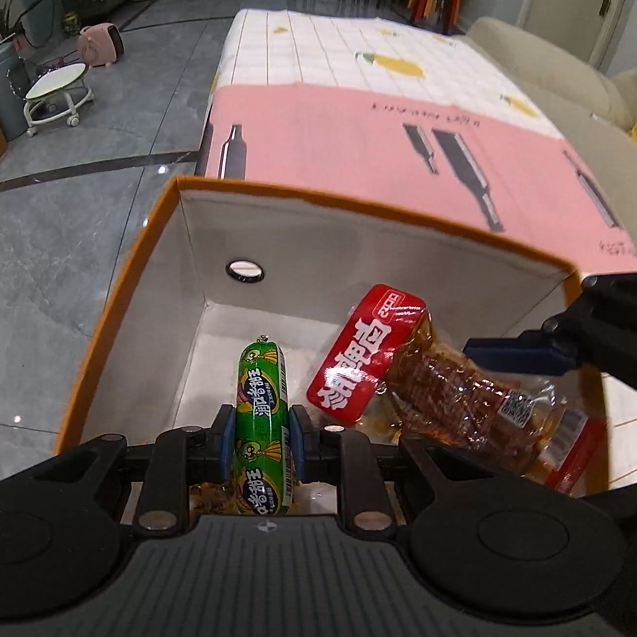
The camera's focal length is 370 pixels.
Give an estimate of the overall length of the red packet @ (388, 315). (Unit: millimetres) A rough figure will do. Answer: about 64mm
Please work out how wide the red packet @ (388, 315) is. (Unit: millimetres) A rough figure will do. Answer: about 27mm
How far does the red packet @ (388, 315) lie from the point of view of this shot in millimetres? A rough figure will do. Answer: about 155mm
